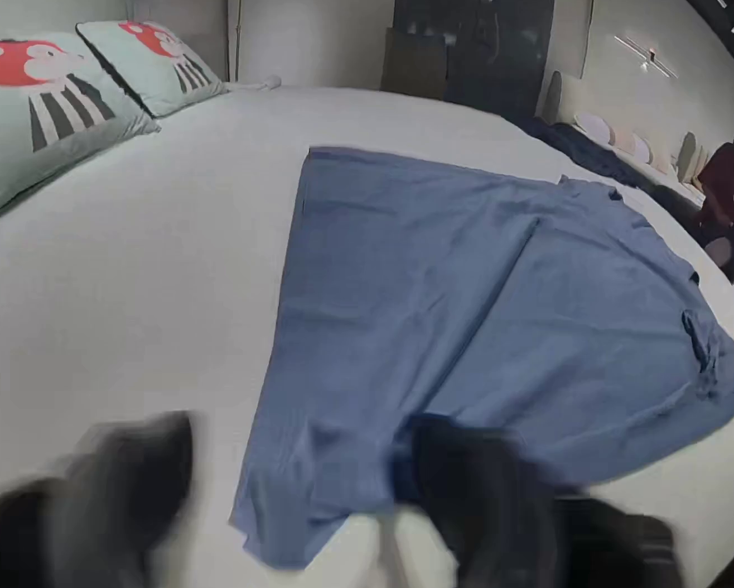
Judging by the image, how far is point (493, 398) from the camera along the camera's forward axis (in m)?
0.171

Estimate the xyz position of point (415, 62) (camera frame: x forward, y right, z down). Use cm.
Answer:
(149.9, 33.9, -130.0)

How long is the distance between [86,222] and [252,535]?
331 mm

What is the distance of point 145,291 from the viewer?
0.189 metres

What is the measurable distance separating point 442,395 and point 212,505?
12.9 cm

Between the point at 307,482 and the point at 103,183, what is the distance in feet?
1.409

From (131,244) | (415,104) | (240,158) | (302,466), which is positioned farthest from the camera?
(415,104)

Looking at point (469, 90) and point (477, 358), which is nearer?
point (477, 358)

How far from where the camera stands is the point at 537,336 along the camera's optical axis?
0.209 m

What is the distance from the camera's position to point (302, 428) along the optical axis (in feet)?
0.470

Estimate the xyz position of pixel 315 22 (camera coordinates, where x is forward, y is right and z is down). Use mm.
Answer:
(1884, -288, -2143)

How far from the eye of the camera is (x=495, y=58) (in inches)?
85.47

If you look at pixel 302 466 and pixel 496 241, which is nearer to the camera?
pixel 302 466

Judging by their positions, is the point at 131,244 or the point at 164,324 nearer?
the point at 164,324

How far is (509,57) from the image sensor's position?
215.2cm

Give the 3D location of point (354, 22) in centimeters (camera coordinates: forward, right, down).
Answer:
(192.3, 1.6, -214.3)

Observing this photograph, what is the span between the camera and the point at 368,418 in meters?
0.153

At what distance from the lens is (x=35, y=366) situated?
0.399 feet

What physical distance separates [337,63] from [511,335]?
8.872ft

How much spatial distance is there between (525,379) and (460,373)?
0.146 feet

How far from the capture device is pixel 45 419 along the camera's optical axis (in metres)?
0.103

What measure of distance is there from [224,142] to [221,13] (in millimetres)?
2395

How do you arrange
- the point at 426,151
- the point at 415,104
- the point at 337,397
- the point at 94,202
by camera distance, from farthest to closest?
the point at 415,104, the point at 426,151, the point at 94,202, the point at 337,397
